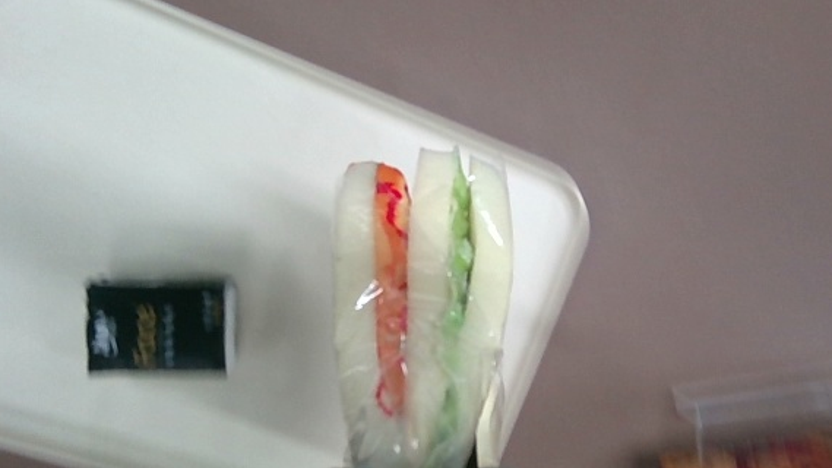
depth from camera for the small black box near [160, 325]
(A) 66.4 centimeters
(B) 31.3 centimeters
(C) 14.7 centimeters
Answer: B
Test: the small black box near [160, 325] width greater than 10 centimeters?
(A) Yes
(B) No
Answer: B
